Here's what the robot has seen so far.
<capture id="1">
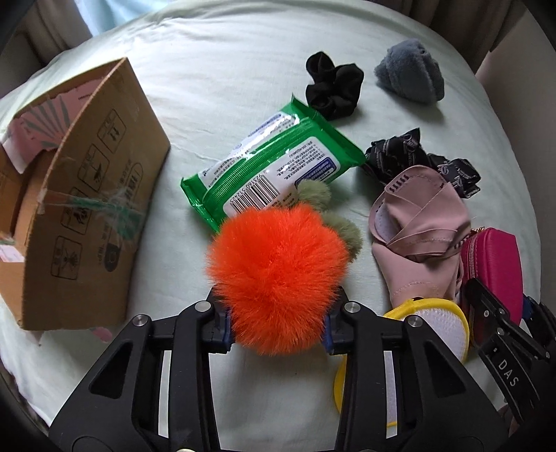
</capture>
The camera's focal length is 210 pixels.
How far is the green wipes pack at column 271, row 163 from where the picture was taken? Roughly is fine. 134 millimeters
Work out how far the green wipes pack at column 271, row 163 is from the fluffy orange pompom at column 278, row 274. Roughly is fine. 79 millimeters
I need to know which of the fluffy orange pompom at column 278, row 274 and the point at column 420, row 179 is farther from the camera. The point at column 420, row 179
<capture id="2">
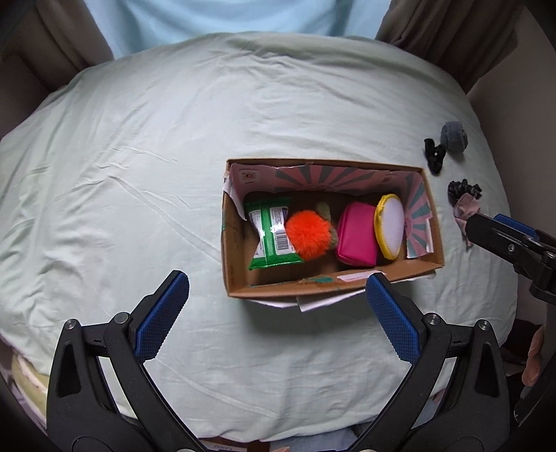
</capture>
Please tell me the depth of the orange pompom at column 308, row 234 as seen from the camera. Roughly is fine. 289 millimeters
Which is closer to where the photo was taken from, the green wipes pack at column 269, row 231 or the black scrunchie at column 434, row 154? The green wipes pack
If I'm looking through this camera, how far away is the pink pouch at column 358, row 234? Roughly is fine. 311 millimeters
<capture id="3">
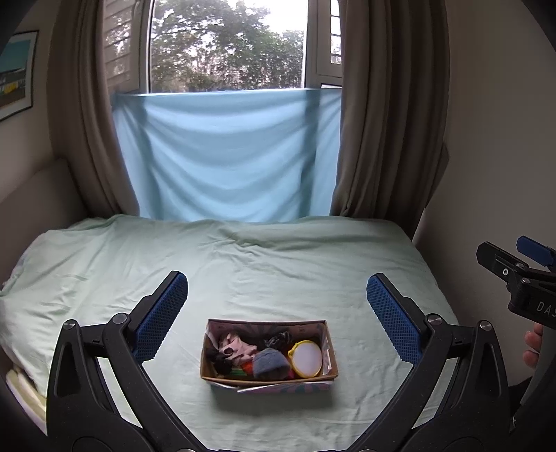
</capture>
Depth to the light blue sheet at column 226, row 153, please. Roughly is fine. 1062 millimeters
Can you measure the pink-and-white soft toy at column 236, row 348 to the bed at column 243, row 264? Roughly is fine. 417 millimeters
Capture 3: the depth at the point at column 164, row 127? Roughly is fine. 973 millimeters
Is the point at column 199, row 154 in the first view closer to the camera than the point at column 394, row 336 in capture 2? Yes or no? No
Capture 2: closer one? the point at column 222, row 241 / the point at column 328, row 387 The point at column 222, row 241
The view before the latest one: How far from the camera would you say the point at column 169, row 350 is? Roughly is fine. 277 millimeters
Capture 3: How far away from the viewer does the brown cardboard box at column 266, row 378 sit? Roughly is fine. 420 millimeters
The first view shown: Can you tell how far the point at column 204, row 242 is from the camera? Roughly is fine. 152 millimeters
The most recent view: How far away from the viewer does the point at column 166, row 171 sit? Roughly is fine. 1092 millimeters
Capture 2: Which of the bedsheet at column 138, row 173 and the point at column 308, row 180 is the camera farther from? The bedsheet at column 138, row 173
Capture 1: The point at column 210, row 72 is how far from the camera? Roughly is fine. 230 millimeters
